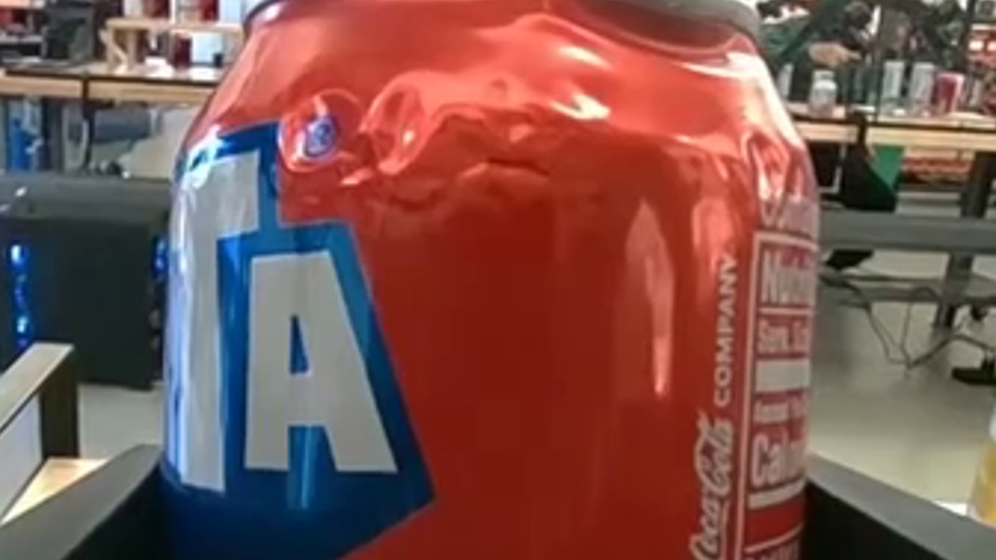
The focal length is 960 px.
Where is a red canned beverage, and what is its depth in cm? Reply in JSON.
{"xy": [496, 202], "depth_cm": 7.2}
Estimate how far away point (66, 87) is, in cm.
280.3
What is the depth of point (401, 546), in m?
0.073
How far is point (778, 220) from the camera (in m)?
0.081
